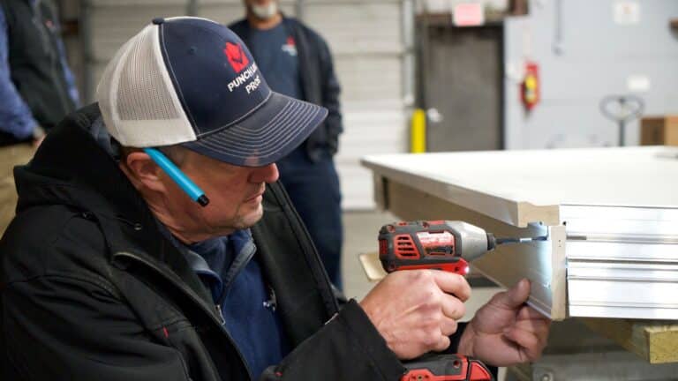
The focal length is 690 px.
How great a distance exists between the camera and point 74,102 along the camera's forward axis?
3250 mm

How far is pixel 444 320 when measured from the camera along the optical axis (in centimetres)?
124

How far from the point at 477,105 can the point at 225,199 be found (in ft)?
21.4

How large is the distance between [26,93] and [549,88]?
18.1 ft

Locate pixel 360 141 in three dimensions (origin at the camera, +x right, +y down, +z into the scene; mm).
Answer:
(249, -564, 7965)

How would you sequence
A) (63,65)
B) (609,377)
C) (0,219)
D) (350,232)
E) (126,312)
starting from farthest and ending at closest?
(350,232), (63,65), (0,219), (609,377), (126,312)

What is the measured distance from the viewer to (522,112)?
23.7 feet

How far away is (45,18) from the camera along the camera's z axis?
3.12 meters

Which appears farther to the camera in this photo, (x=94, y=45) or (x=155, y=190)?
(x=94, y=45)

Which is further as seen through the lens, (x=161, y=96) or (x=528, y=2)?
(x=528, y=2)

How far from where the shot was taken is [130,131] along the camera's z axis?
44.9 inches

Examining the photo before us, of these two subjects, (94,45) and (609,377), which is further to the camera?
(94,45)

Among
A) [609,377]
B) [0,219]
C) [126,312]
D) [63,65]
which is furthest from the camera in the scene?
[63,65]

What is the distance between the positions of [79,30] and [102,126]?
284 inches

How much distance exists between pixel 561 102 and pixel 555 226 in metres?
6.43

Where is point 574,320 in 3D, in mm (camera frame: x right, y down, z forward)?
(568, 314, 1670)

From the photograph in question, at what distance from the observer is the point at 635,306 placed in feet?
3.60

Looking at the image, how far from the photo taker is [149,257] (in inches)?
43.9

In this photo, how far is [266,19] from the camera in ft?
13.3

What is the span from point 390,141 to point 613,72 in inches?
97.8

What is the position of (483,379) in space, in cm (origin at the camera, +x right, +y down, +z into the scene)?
(27, 35, 128)

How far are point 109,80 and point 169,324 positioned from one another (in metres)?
0.42

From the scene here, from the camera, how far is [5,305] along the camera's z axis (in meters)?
1.08
